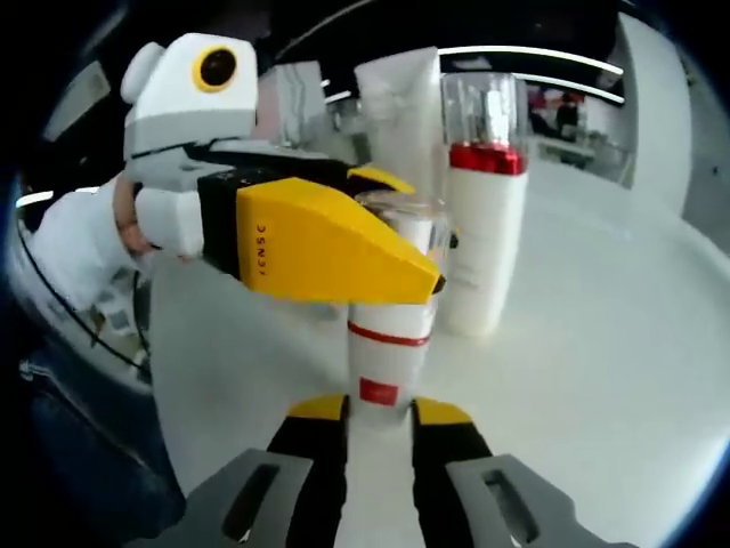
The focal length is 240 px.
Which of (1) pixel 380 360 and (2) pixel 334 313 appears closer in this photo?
(1) pixel 380 360

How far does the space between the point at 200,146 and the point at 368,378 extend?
13.6cm

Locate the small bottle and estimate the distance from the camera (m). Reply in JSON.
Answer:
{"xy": [388, 365], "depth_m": 0.079}

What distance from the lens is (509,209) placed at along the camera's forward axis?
10.0cm

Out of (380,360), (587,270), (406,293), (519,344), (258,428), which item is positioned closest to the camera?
(406,293)

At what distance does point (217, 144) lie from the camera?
0.297ft

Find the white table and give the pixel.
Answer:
[593,343]

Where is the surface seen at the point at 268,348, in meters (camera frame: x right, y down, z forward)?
(-0.093, 0.053, 0.183)

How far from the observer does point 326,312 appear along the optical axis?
20.9cm

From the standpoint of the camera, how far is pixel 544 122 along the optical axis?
7.963 feet

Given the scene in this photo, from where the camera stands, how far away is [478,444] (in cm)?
6.7

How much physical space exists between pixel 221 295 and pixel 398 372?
0.271 m

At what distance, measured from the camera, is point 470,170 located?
0.321 ft

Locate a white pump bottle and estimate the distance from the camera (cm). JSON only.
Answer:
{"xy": [484, 228], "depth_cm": 11.1}

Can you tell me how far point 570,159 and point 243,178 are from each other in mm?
3341

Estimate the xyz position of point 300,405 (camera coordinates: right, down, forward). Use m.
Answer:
(-0.034, 0.051, 0.091)

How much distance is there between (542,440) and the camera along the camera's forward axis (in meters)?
0.096

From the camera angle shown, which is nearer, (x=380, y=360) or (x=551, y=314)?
(x=380, y=360)

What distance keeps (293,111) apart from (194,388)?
0.712m

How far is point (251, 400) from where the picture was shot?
145 millimetres
